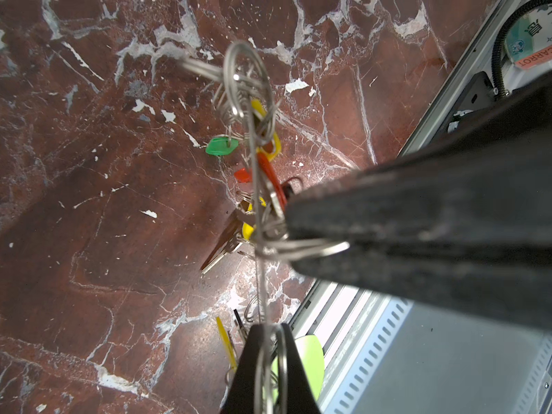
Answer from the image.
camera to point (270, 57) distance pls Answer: 23.8 cm
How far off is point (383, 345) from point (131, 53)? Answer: 40.7 cm
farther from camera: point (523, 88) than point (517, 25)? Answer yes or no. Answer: no
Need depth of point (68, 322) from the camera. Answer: 18.7 cm
